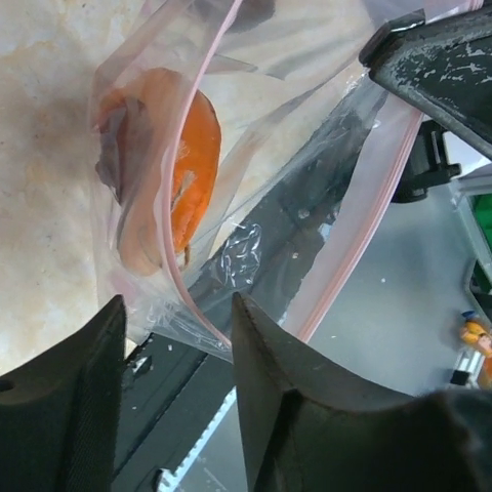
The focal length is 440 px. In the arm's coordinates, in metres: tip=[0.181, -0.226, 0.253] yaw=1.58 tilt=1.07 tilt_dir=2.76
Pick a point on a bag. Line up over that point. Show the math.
Bag: at (248, 127)
Where the gripper would land: (7, 289)
Error right in the picture ≈ 0.257 m
Error up in the picture ≈ 0.182 m
Picture right, in the arm's axes = (cos(yaw), sin(yaw)) = (cos(1.58), sin(1.58)) = (-0.009, 1.000)
Picture up, in the arm's axes = (-sin(yaw), cos(yaw)) = (-1.000, -0.009)
Move = error right * picture right + error up * picture up = 0.257 * (-0.009, 1.000) + 0.182 * (-1.000, -0.009) = (-0.184, 0.255) m
Target = tip + move = (0.181, -0.226) + (-0.184, 0.255) = (-0.003, 0.029) m
Distance to move = sqrt((-0.184)^2 + 0.255^2) = 0.314 m
Lined up to begin with (within 0.02 m)? 0.314 >= 0.02, so no
